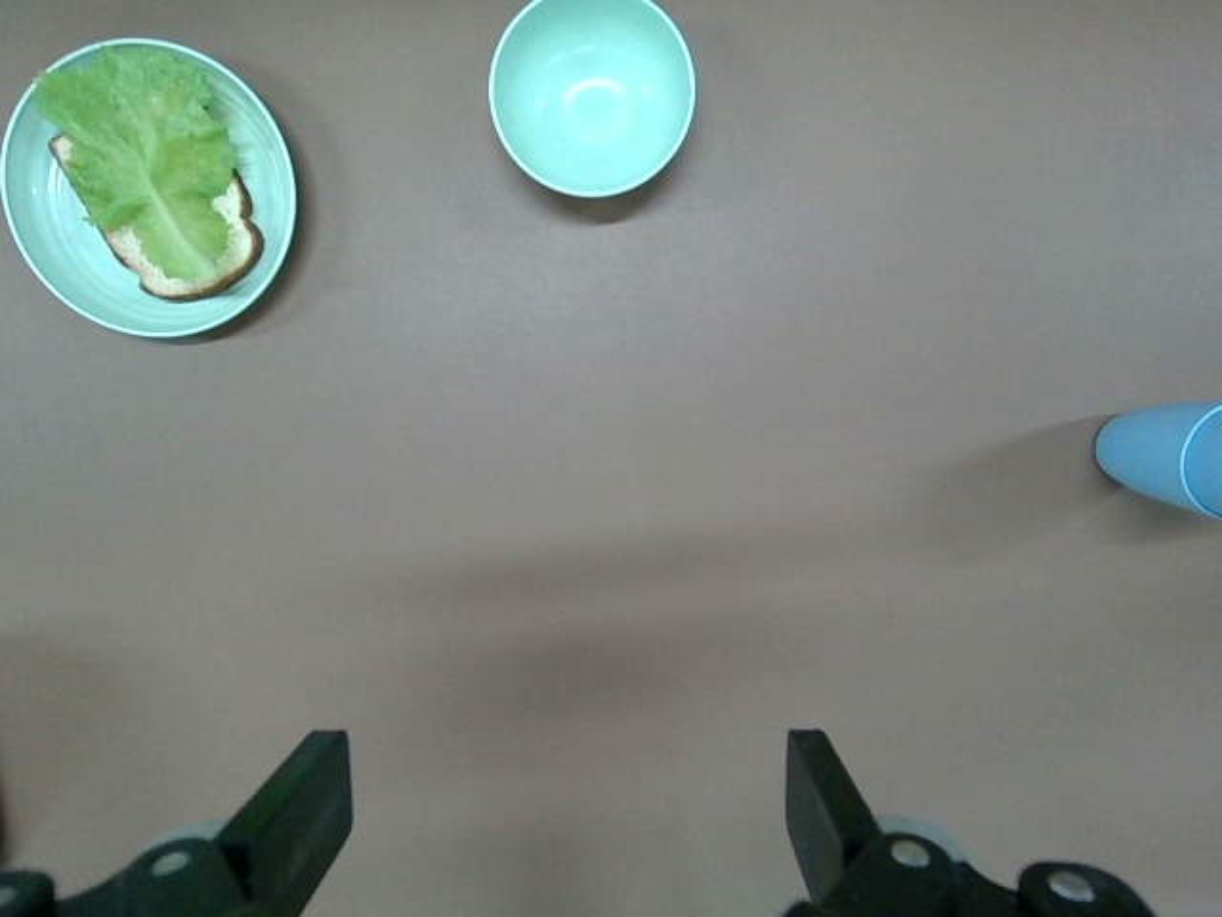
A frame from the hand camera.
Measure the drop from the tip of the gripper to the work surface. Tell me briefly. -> To bring its tips level with the work surface, the hand must descend 40.6 cm.
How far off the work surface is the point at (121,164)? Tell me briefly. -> Relative to the work surface, the height of the point at (121,164) is 3.4 cm.
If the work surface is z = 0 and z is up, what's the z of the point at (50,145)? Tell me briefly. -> Relative to the work surface, the height of the point at (50,145) is 1.5 cm.
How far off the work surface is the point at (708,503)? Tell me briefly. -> Measured up from the work surface, the point at (708,503) is at 0.0 cm.
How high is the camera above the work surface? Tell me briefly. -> The lens's height over the work surface is 56.2 cm.
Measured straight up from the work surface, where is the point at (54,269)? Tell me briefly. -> Relative to the work surface, the height of the point at (54,269) is 1.7 cm.
